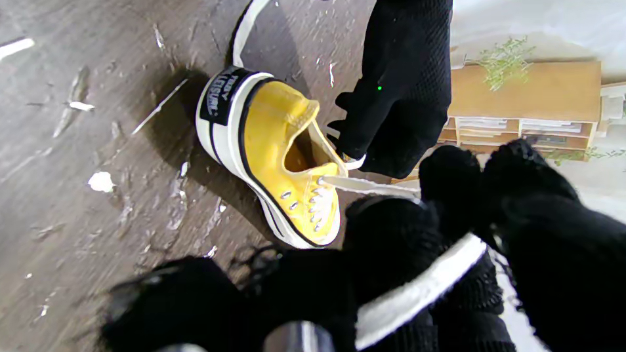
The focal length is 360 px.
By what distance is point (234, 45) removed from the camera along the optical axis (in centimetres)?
29.8

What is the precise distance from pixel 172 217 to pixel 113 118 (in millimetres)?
79

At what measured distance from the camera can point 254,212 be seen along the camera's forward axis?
35.4 centimetres

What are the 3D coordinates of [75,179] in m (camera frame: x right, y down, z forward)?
(-0.124, 0.003, 0.202)

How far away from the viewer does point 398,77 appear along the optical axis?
219mm

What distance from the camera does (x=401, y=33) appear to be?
0.216m

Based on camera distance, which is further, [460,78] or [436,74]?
[460,78]

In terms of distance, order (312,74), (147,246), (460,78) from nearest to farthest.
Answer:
1. (147,246)
2. (312,74)
3. (460,78)

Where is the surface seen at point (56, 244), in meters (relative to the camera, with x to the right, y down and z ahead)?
(-0.131, 0.036, 0.197)

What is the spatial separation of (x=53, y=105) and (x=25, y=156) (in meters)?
0.027

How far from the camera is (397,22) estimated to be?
21.6cm

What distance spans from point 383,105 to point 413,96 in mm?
21

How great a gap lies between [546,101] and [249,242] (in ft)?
1.919

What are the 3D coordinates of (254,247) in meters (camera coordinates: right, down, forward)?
(-0.056, 0.072, 0.360)

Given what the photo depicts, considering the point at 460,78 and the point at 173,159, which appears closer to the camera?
the point at 173,159

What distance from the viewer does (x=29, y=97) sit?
0.180 m

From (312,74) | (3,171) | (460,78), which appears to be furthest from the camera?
(460,78)

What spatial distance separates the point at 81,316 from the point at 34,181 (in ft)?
0.269

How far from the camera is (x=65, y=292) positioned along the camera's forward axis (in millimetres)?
203

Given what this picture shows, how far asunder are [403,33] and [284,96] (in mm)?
83

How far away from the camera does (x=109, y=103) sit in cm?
21.5

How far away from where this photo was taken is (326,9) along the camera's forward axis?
1.382 ft
